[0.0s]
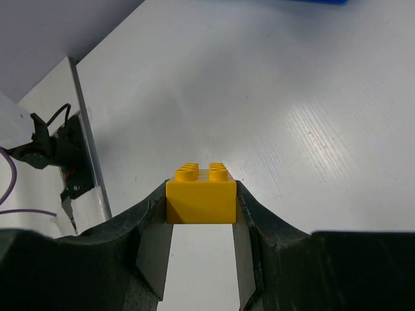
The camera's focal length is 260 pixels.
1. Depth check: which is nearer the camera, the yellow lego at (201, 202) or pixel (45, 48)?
The yellow lego at (201, 202)
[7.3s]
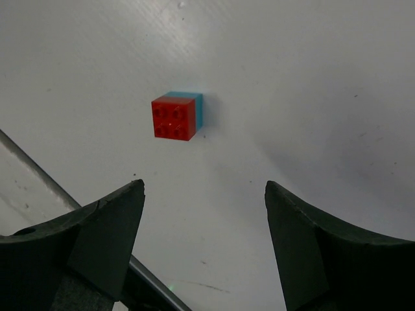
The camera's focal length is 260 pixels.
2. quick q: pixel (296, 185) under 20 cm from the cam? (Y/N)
N
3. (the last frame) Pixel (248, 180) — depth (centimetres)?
~25.4 cm
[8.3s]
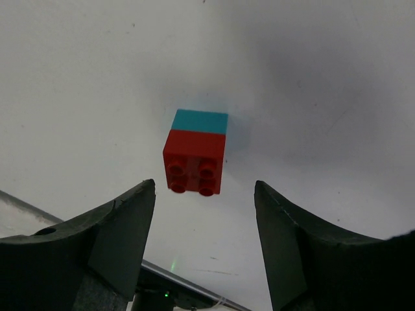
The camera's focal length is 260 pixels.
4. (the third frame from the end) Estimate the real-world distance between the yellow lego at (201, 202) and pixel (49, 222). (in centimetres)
~64.1 cm
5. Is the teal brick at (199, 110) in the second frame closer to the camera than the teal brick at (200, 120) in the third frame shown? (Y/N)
N
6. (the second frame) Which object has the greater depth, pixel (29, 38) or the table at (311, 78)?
Pixel (29, 38)
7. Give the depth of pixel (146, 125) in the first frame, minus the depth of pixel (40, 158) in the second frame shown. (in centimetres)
19.3 cm
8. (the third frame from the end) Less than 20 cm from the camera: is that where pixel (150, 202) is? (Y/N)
Y
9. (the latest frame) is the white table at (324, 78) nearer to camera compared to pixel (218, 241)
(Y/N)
Y
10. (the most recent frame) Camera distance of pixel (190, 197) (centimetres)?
~22.3 cm
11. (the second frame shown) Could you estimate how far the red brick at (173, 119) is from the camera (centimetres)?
~20.5 cm
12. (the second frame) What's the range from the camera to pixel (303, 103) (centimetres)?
~20.8 cm
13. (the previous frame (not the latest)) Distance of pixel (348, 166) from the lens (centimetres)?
~22.1 cm
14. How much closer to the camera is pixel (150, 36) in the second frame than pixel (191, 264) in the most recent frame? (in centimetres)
11.7 cm
